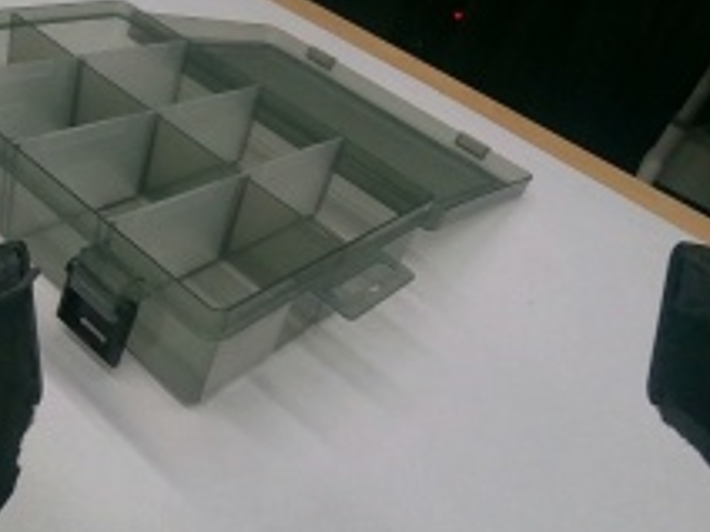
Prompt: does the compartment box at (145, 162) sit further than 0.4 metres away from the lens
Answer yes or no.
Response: No.

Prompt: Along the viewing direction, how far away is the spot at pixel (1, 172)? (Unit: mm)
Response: 235 millimetres.

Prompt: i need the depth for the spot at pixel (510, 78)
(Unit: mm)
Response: 2076 millimetres.

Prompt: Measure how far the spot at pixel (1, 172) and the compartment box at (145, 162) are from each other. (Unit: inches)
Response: 2.5 inches.

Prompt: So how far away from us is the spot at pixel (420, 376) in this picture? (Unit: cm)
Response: 27.4 centimetres.

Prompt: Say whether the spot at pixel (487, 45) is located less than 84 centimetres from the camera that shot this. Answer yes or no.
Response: No.

